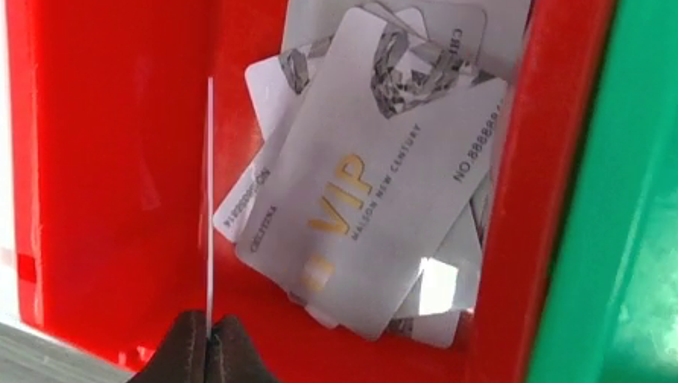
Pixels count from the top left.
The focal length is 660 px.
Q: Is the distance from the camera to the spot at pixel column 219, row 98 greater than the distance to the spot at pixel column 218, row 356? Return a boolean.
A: true
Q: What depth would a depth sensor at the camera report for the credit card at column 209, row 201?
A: 21.8 cm
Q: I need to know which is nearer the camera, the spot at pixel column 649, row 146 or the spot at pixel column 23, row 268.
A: the spot at pixel column 649, row 146
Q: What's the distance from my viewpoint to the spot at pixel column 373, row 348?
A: 20.2 cm
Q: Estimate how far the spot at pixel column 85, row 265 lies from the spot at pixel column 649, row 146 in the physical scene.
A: 13.1 cm
